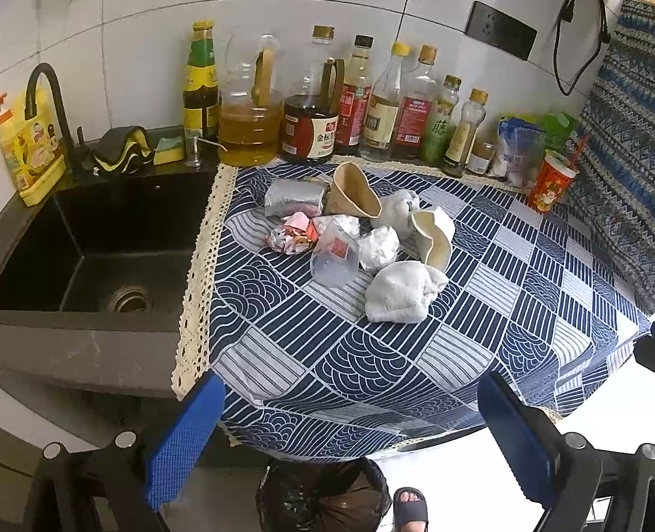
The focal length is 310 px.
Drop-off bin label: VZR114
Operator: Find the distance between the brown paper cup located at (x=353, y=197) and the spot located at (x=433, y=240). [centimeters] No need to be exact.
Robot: About 12 cm.
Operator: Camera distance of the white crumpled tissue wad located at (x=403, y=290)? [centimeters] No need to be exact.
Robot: About 31 cm.
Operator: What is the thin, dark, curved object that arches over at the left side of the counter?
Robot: It is a faucet.
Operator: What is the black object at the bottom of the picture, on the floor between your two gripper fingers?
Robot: It is a bin lined with a black plastic bag.
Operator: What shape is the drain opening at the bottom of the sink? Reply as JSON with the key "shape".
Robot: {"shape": "round"}
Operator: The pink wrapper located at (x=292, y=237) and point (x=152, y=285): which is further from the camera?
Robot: Point (x=152, y=285).
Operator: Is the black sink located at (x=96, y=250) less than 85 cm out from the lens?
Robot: Yes.
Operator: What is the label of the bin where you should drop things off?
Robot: The drop-off bin label is VZR114.
